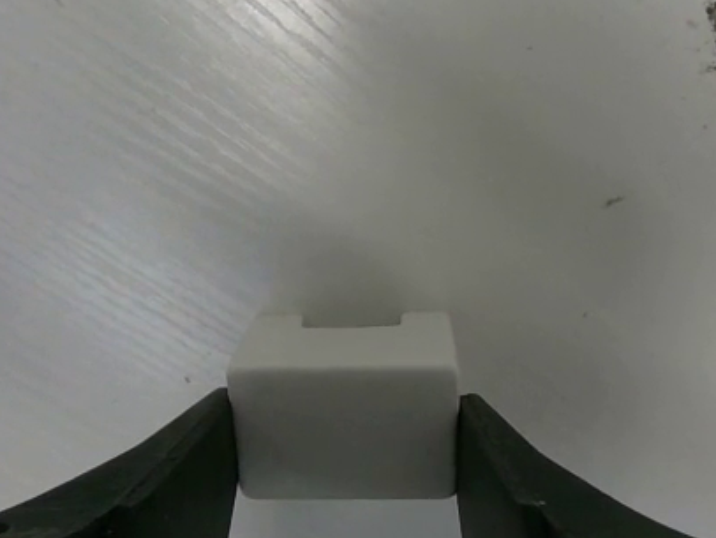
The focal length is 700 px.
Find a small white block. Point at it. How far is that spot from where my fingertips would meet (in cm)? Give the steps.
Where the fingertips would meet: at (346, 408), depth ≈ 14.9 cm
Small white block: at (344, 411), depth ≈ 13.6 cm
Ahead = object depth − fingertip depth = 13.6 − 14.9 = -1.3 cm
Right of the fingertips ≈ 0.0 cm
Down from the fingertips ≈ -0.1 cm
Distance = √(ahead² + right² + down²) = √((-1.3)² + 0.0² + (-0.1)²) = 1.3 cm
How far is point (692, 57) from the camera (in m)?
0.133
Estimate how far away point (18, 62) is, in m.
0.137
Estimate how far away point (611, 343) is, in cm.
15.5
